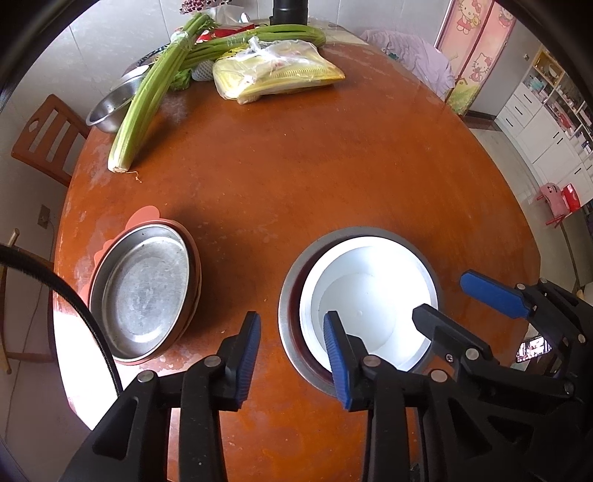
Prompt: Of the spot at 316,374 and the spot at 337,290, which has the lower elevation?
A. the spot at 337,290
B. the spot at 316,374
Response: A

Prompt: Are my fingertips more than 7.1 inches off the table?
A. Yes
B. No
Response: B

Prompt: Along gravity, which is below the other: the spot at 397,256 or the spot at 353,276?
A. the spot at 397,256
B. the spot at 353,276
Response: B

